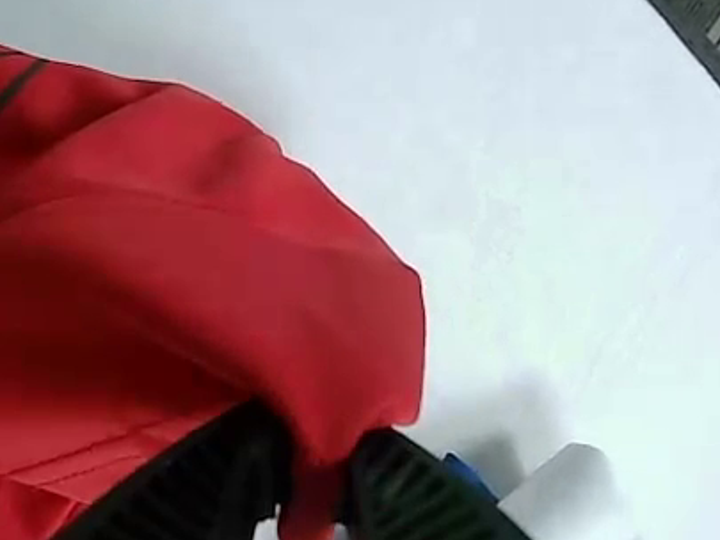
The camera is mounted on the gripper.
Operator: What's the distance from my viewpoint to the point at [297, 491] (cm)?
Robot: Approximately 13 centimeters.
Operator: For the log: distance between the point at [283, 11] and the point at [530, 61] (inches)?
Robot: Approximately 4 inches.
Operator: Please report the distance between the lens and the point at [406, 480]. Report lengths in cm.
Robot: Approximately 11 centimeters.
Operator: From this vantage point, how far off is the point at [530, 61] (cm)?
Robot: Approximately 31 centimeters.
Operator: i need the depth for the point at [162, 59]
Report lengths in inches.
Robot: Approximately 10 inches.
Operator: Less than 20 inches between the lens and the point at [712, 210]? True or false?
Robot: True.
